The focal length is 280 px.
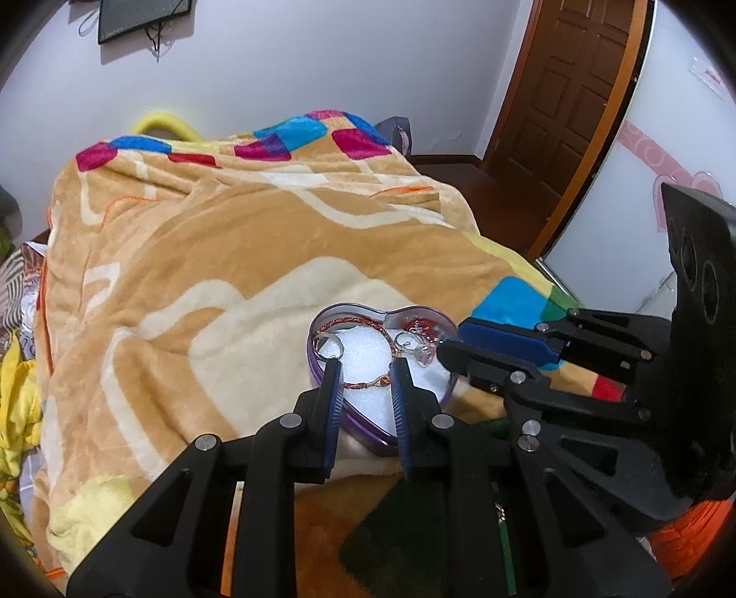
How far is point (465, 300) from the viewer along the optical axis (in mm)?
247

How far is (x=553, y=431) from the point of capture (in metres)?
0.075

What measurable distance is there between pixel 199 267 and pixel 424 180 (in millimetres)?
452

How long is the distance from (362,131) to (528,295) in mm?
530

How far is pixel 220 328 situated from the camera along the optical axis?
0.627 feet

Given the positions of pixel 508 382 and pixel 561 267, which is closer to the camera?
pixel 508 382

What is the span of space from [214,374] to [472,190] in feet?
6.119

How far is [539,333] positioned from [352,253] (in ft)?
0.574

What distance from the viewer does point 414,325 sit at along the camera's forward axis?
20.6 cm

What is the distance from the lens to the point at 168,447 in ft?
0.403

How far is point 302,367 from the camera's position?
0.189m

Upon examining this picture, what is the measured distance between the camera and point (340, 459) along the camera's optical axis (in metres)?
0.144

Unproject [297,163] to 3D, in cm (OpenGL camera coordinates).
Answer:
(-14.7, 27.5, -52.9)

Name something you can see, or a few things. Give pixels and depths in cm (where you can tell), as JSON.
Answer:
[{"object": "door", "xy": [566, 87]}, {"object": "blanket", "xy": [207, 276], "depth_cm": 20.4}]

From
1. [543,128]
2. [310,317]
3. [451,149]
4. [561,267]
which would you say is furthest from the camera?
[451,149]

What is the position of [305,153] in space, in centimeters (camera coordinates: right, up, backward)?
(-13.7, 30.9, -54.7)

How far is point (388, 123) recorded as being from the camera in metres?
1.220

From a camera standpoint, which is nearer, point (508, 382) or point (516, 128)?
point (508, 382)
